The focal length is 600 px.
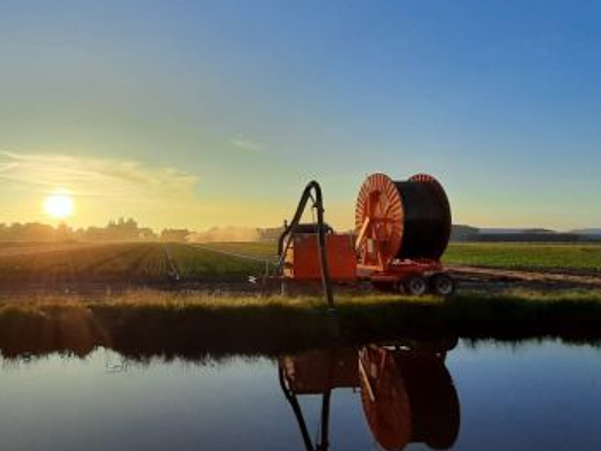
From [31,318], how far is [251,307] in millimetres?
6202

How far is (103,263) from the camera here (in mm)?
52079

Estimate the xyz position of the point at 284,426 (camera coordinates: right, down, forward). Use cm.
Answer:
(-31, 341, 1039)

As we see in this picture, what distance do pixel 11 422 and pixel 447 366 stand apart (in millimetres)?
9555

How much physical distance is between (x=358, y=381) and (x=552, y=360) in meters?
5.42

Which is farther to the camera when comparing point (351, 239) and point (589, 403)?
point (351, 239)

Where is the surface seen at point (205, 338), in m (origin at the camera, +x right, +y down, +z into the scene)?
(-2.61, 3.08, 16.20)

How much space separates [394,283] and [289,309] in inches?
225

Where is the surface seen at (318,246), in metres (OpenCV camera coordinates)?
(0.50, 0.67, 19.50)

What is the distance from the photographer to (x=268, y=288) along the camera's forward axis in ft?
79.3

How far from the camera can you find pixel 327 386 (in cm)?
1271

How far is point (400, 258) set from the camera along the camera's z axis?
21195mm

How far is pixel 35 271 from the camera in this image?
40.7 meters

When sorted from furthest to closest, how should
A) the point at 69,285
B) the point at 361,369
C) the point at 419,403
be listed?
the point at 69,285 > the point at 361,369 > the point at 419,403

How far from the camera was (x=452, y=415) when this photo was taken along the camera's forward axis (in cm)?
1130

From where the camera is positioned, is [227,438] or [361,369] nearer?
[227,438]

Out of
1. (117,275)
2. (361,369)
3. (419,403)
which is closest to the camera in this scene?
(419,403)

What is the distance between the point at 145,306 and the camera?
17.0m

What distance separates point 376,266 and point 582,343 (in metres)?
6.71

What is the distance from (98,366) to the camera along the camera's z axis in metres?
13.9

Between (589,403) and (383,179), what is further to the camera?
(383,179)

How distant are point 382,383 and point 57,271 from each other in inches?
1313

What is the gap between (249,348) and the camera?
621 inches
